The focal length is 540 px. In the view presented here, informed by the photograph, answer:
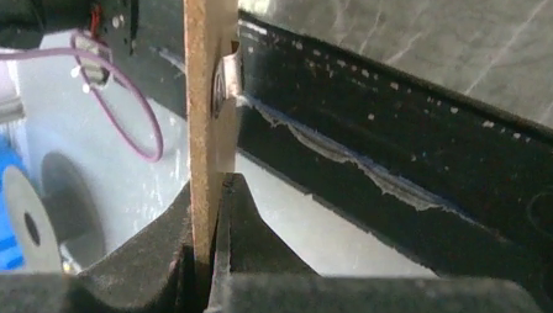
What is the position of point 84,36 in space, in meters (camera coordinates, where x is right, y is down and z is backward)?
(-0.223, -0.139, -0.597)

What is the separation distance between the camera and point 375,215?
383 mm

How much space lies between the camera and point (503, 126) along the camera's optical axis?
304 mm

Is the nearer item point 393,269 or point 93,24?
point 393,269

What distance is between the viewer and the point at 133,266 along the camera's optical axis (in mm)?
79

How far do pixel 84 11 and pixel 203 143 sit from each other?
52.5 centimetres

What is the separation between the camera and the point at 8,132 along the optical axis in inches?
37.28

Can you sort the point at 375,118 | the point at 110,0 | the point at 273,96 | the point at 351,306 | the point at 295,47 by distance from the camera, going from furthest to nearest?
the point at 110,0
the point at 273,96
the point at 295,47
the point at 375,118
the point at 351,306

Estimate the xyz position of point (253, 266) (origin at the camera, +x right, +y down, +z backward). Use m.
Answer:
(-0.004, 0.016, -0.082)

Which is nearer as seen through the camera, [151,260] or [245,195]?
[151,260]

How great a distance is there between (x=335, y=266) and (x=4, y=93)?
675 millimetres

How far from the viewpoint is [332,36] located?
1.190 feet

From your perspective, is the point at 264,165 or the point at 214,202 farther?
the point at 264,165

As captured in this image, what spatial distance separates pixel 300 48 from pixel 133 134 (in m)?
0.287

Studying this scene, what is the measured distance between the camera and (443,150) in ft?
1.094

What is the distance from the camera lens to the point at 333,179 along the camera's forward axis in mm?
401

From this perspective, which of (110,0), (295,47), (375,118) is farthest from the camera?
(110,0)

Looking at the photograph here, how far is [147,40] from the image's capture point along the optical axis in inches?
20.55

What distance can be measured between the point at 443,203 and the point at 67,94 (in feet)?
1.781

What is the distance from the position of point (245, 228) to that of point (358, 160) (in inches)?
11.29

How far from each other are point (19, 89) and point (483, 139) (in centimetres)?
76.0

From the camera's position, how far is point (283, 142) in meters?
0.427

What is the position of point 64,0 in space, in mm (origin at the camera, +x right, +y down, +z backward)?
(-222, -163, -534)
